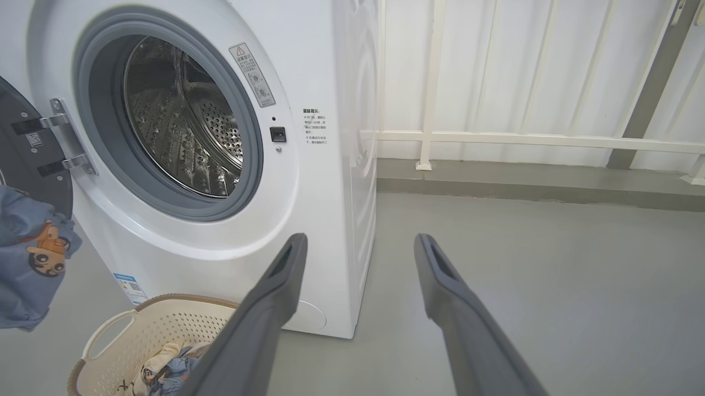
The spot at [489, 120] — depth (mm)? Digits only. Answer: 1114
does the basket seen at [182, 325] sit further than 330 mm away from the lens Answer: yes
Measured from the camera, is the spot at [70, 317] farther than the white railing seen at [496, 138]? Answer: no
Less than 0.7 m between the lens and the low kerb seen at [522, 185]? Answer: no
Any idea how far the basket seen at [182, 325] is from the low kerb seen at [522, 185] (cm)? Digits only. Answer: 119.9
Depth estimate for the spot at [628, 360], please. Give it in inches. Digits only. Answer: 19.8
